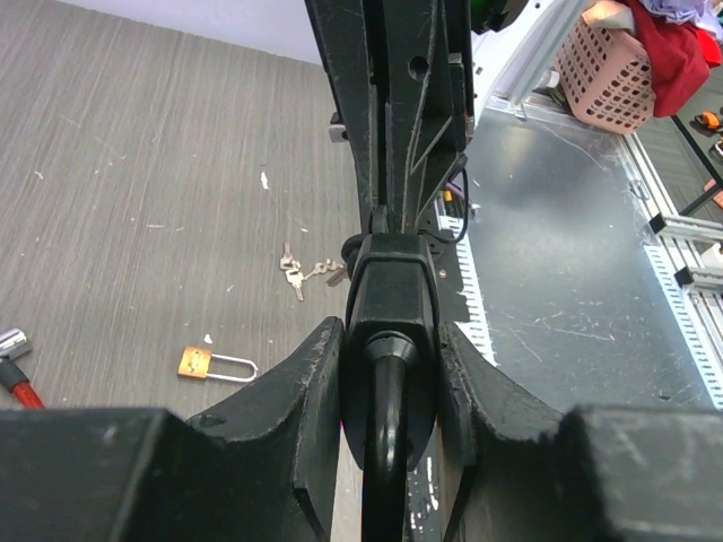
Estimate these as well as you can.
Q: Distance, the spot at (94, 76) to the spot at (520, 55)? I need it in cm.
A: Approximately 66.4 cm.
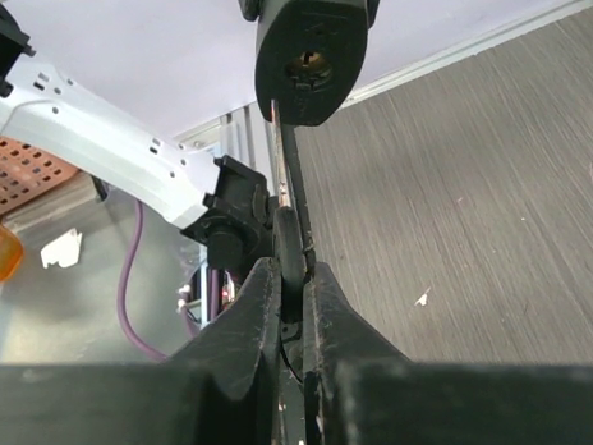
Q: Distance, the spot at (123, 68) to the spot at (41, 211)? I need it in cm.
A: Approximately 29.3 cm.
